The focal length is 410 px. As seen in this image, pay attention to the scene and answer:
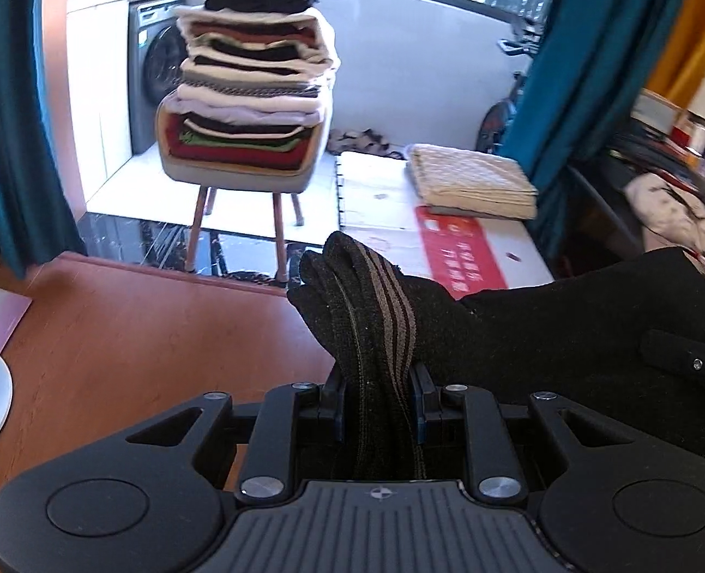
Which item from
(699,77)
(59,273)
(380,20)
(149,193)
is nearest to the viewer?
(699,77)

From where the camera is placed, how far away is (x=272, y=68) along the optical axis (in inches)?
40.69

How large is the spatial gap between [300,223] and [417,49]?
4.471 ft

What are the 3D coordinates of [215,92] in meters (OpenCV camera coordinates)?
(-0.398, -0.543, 1.023)

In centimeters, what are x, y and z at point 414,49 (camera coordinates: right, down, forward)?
(34.6, -140.0, 210.6)

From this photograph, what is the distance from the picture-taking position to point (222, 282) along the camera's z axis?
1307mm

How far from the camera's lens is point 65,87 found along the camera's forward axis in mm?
1113

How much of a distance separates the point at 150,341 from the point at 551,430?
3.941 ft

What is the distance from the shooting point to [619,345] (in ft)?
0.526

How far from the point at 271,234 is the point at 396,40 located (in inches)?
57.66

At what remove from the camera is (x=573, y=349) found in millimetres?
162

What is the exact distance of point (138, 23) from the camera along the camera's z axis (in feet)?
4.752

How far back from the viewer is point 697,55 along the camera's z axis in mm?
693

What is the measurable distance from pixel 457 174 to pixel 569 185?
0.336 metres

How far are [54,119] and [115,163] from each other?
63.5 cm

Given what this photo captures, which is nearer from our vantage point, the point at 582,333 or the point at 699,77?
the point at 582,333

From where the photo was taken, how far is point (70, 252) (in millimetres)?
1244

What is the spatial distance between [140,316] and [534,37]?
215.6cm

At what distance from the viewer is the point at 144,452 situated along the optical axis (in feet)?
0.219

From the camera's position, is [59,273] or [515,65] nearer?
[59,273]

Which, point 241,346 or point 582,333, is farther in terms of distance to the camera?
point 241,346

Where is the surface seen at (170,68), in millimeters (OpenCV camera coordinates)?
(-1058, -1219, 1920)

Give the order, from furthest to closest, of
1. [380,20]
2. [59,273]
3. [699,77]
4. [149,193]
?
[380,20] > [149,193] > [59,273] > [699,77]
